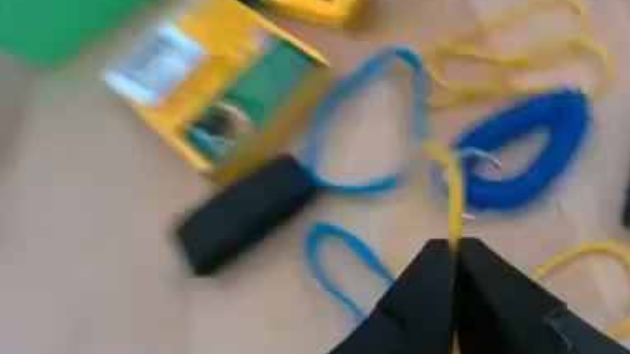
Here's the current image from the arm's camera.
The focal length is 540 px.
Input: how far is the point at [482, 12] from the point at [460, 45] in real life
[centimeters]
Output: Looks like 2.0 centimeters.
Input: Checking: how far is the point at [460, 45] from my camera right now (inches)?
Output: I'd say 8.7 inches.
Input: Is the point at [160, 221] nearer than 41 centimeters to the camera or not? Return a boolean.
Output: true
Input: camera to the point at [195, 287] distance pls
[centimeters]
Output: It's 21.6 centimeters away.
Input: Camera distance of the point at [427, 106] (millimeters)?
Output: About 212 millimeters from the camera.
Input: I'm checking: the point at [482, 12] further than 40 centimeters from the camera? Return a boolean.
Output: false
